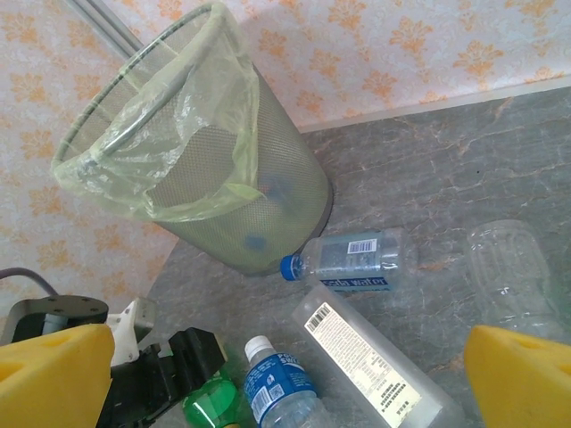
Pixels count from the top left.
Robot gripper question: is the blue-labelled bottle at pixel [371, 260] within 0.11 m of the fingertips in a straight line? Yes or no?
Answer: No.
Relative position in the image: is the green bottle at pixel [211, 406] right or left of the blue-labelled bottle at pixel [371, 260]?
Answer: left
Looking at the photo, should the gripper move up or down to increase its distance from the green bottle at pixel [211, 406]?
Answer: up
